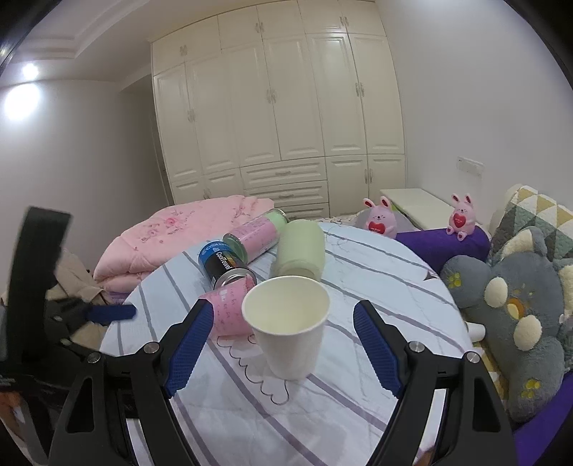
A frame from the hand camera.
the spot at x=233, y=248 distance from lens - 38.1 cm
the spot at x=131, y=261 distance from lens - 87.4 cm
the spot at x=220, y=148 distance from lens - 188.1 cm
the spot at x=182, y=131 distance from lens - 180.5 cm
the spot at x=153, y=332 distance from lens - 26.3 cm
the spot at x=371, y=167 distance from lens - 186.2 cm
